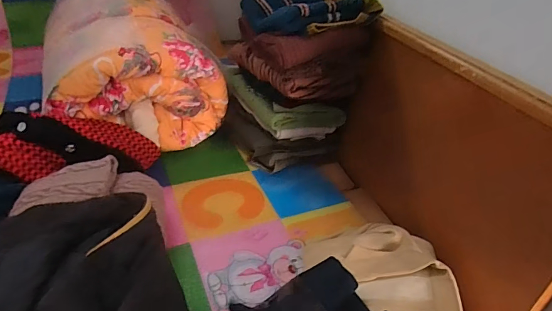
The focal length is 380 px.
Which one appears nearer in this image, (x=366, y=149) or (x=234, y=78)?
(x=366, y=149)

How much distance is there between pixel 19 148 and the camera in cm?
79.6

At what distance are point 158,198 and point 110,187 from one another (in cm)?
9.4

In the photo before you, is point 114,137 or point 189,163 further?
point 189,163

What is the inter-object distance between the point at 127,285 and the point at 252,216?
343mm

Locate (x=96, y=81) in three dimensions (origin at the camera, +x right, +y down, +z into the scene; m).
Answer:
(-0.408, -0.168, 0.869)

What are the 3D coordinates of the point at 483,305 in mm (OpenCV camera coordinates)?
(363, 261, 666)

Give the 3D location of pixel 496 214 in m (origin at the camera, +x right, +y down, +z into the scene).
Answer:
(0.360, 0.096, 0.623)

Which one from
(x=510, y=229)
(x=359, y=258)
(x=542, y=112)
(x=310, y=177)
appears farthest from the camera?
(x=310, y=177)

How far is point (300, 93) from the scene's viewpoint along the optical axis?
2.714ft

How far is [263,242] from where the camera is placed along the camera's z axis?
788mm

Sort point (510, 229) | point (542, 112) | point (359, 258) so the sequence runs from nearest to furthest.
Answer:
point (542, 112) → point (510, 229) → point (359, 258)

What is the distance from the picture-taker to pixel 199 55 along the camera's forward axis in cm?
97.4

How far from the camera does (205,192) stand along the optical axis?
35.57 inches

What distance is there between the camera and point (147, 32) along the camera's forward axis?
3.147ft

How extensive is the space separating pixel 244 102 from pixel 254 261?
448 millimetres

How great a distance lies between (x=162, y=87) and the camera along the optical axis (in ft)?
3.11

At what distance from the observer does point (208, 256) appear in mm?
749

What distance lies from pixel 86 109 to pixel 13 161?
0.692 ft

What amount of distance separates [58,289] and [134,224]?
128 millimetres

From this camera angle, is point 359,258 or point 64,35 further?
point 64,35

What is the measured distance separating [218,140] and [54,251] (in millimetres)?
571

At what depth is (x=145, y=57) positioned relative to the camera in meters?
0.90
